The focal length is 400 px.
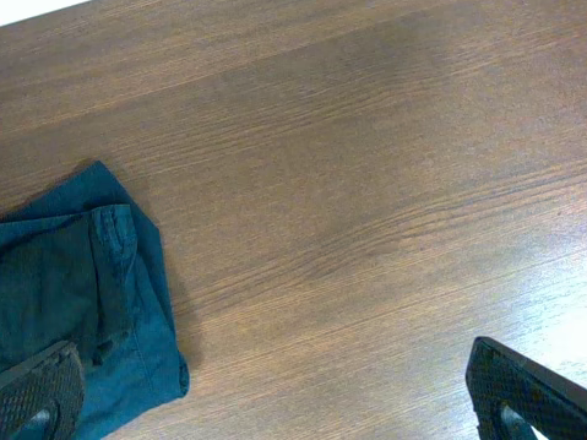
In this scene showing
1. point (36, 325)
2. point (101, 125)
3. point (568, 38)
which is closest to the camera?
point (36, 325)

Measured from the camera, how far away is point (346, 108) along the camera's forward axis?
48.6 cm

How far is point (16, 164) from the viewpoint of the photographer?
45.8cm

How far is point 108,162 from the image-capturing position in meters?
0.464

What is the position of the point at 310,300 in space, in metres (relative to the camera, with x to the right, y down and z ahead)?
(0.019, 0.091, 0.450)

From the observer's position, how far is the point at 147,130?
18.56 inches

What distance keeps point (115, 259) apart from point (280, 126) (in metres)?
0.239

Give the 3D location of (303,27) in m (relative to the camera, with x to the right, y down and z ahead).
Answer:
(0.012, -0.242, 0.499)

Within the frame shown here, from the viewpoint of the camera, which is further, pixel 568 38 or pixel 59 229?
pixel 568 38

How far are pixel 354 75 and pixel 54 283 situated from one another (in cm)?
41.0

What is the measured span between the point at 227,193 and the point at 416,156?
0.750ft

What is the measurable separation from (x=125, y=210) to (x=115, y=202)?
3.5 cm

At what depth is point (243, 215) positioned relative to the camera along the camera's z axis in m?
0.461

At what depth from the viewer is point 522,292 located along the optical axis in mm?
462

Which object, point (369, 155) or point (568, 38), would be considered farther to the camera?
point (568, 38)

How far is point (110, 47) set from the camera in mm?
485

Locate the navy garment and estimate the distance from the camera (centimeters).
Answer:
(21, 307), 37.4 centimeters

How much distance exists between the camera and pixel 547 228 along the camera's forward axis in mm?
474
